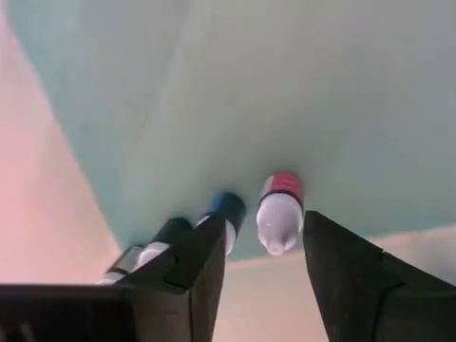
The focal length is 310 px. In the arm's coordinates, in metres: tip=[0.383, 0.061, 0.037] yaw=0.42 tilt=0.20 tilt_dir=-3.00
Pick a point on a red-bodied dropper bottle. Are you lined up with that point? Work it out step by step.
Red-bodied dropper bottle: at (280, 211)
Where the gripper would land: (268, 221)
Error right in the image ~ 0.004 m
Error up in the image ~ 0.004 m
Image right, in the arm's axes = (cos(yaw), sin(yaw)) = (cos(0.42), sin(0.42)) = (0.913, 0.408)
Image up, in the arm's axes = (-sin(yaw), cos(yaw)) = (-0.408, 0.913)
Move = error right * image right + error up * image up = 0.004 * (0.913, 0.408) + 0.004 * (-0.408, 0.913) = (0.002, 0.005) m
Target = tip + move = (0.383, 0.061) + (0.002, 0.005) = (0.385, 0.066) m
Length of the move = sqrt(0.002**2 + 0.005**2) = 0.005 m
Lined up (within 0.02 m)? 0.005 < 0.02, so yes
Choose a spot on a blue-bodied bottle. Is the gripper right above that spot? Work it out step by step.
Blue-bodied bottle: at (232, 206)
Where the gripper would land: (268, 221)
Error right in the image ~ -0.020 m
Error up in the image ~ -0.008 m, after correcting for the viewing angle (in raw pixels, the point is above the landing spot)
Image right, in the arm's axes = (cos(yaw), sin(yaw)) = (cos(0.42), sin(0.42)) = (0.913, 0.408)
Image up, in the arm's axes = (-sin(yaw), cos(yaw)) = (-0.408, 0.913)
Move = error right * image right + error up * image up = -0.020 * (0.913, 0.408) + (-0.008) * (-0.408, 0.913) = (-0.015, -0.015) m
Target = tip + move = (0.383, 0.061) + (-0.015, -0.015) = (0.368, 0.046) m
Length of the move = sqrt((-0.015)**2 + (-0.015)**2) = 0.021 m
Lined up (within 0.02 m)? 0.021 >= 0.02, so no
